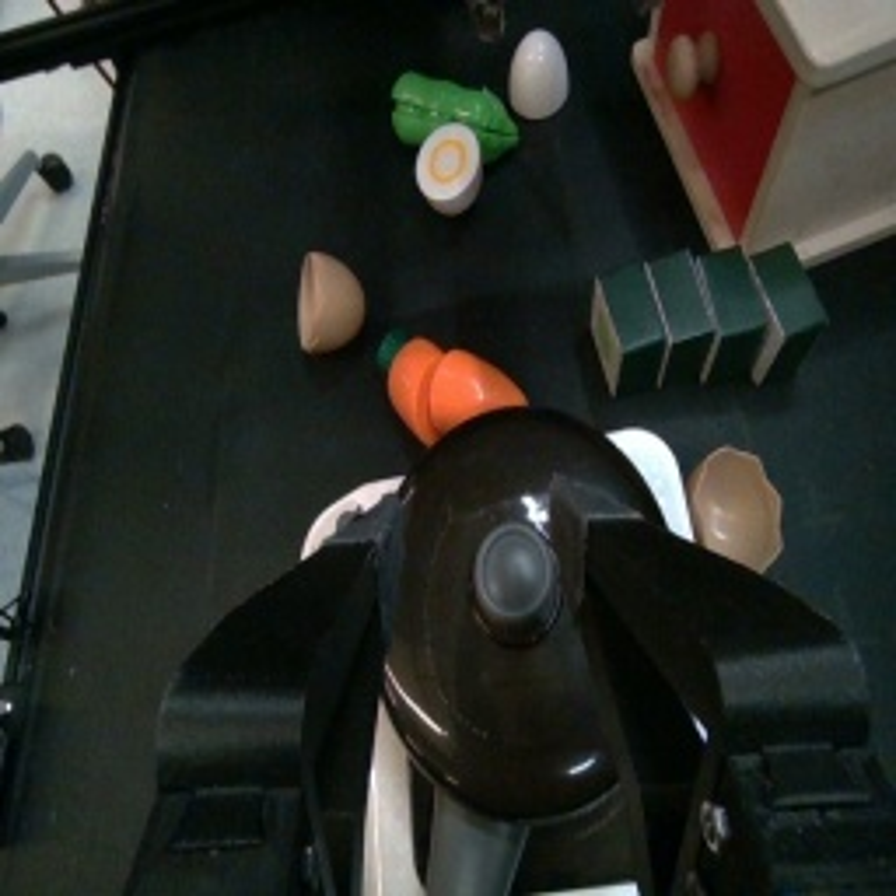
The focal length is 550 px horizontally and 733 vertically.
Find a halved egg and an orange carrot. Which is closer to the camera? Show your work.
Halved egg: pixel (453, 169), depth ~ 32.6 cm
Orange carrot: pixel (449, 379), depth ~ 27.4 cm
Compare the depths: 27.4 < 32.6
Answer: orange carrot
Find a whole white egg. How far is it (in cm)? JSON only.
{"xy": [540, 71], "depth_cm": 34.4}
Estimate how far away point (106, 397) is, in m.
0.346
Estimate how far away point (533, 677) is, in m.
0.185
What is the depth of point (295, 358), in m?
0.333
